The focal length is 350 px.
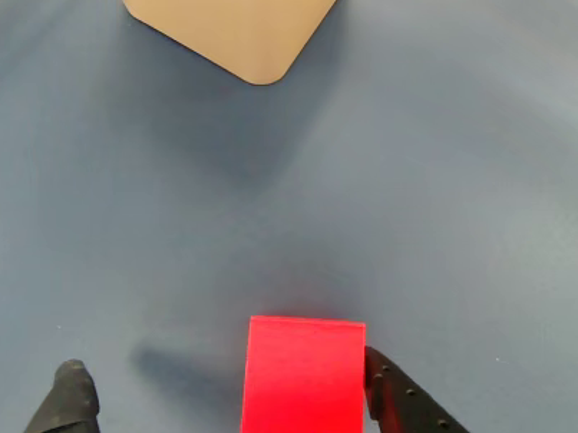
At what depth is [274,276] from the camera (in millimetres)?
142

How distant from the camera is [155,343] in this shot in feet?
0.444

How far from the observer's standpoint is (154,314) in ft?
0.452

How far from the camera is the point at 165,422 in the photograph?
5.07 inches

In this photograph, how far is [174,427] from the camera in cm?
12.9

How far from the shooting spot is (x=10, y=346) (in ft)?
0.442

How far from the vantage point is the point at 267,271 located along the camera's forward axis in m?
0.142

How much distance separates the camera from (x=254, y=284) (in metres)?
0.141
